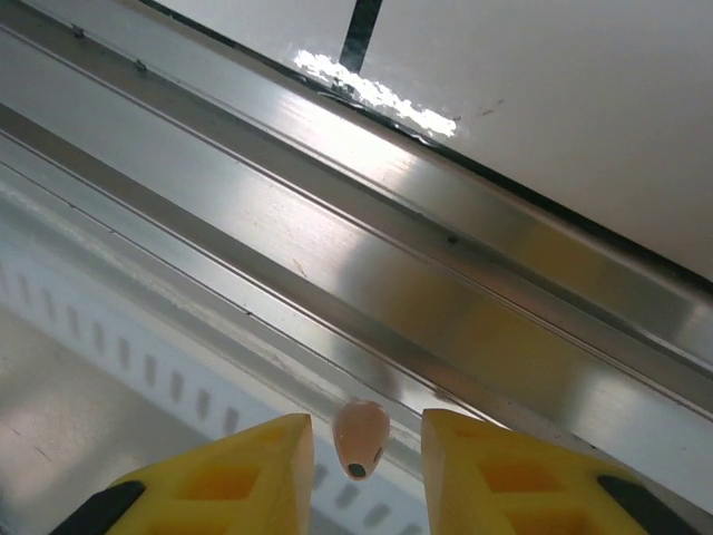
* **extra camera distance the point at (56, 395) compared to the aluminium rail at (468, 290):** 0.114 m
* **the point at (72, 69) depth from viewpoint:** 0.095 m
* **the point at (266, 158) distance from lens:** 0.088 m
* **the point at (468, 103) depth value:** 0.068 m
* **range to the point at (370, 217):** 0.086 m
* **the point at (484, 376) camera range:** 0.092 m
* **sensor-to-point at (19, 450) distance:** 0.269 m
* **real distance the aluminium rail at (468, 290) to the point at (468, 103):** 0.034 m
